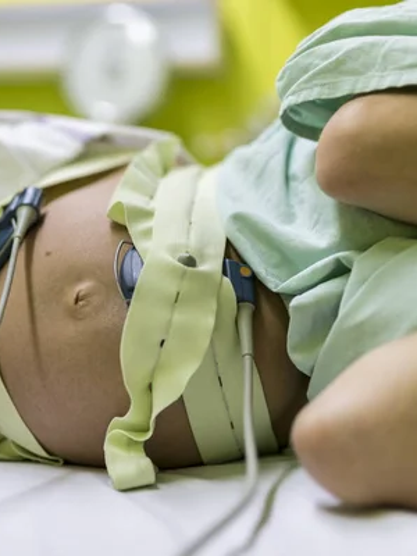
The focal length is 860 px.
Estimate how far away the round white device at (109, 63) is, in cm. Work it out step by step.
Edges: (117, 3), (117, 123)
Physical size ≈ 24.4 cm
Size in pixels = 123 - 3 = 120 px
Depth = focal length × physical size / size in pixels = 860 × 24.4 / 120 = 174.9 cm
